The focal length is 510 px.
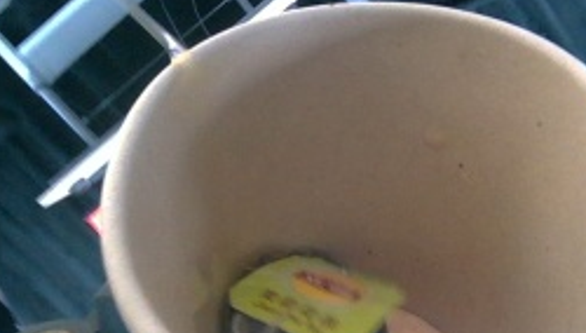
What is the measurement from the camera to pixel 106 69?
2.075 meters

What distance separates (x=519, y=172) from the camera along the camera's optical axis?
92 mm

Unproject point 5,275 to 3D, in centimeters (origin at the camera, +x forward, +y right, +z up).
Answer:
(231.7, -129.1, -49.4)

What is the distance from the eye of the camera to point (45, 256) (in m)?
2.323

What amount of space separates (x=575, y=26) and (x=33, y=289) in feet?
8.602

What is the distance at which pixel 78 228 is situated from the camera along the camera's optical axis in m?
2.308

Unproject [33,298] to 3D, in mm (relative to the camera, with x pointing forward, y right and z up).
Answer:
(2363, -1193, -614)

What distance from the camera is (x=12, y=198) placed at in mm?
2231

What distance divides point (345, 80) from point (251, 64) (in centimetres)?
2.0

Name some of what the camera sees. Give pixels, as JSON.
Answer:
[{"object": "yellow tag", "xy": [315, 298]}]

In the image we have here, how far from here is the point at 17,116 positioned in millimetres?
2143

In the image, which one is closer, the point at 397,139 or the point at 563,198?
the point at 563,198

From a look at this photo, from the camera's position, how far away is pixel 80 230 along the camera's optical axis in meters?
2.315

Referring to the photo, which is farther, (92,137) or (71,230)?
(71,230)

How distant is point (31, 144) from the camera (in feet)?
7.160

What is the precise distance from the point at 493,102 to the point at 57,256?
2527 millimetres

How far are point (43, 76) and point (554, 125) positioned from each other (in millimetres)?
2112

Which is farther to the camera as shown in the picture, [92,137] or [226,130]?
[92,137]
